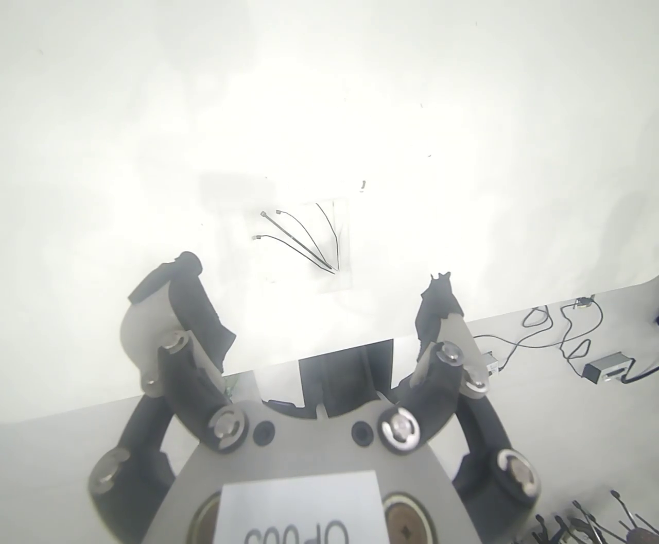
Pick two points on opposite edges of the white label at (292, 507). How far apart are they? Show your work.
Physical span ≈ 3.4 cm
Edges: (220, 507), (382, 507)
Span in the image = 382 − 220 = 162 px
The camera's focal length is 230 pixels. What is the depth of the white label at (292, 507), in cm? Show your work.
Depth = focal length × physical span ÷ span in the image = 230 × 3.4 ÷ 162 = 4.8 cm
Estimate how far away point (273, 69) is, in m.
0.20
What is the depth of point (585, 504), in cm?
243.6
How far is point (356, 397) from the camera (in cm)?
75.6
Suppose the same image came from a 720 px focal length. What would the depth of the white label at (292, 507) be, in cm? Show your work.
Depth = focal length × physical span ÷ span in the image = 720 × 3.4 ÷ 162 = 15.1 cm
